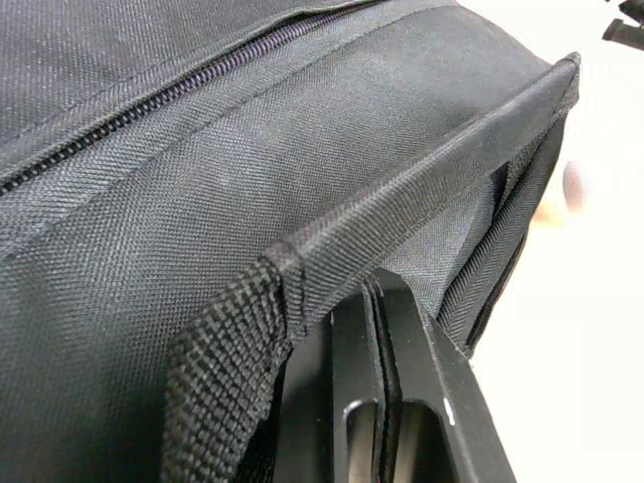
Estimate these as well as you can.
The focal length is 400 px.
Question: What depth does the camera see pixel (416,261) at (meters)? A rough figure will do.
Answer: 0.10 meters

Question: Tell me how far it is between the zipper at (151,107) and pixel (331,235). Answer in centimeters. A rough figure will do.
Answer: 5 centimeters

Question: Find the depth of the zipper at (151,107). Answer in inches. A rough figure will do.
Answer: 3 inches

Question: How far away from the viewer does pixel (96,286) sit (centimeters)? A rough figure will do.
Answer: 7 centimeters

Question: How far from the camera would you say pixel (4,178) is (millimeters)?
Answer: 71 millimeters

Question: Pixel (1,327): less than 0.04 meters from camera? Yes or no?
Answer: no

